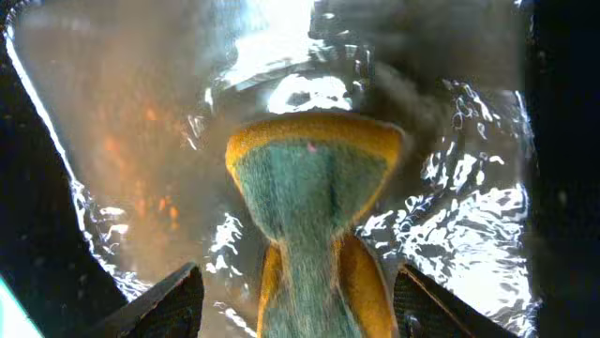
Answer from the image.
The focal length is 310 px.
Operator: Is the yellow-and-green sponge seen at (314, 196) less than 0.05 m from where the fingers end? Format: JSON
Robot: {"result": true}
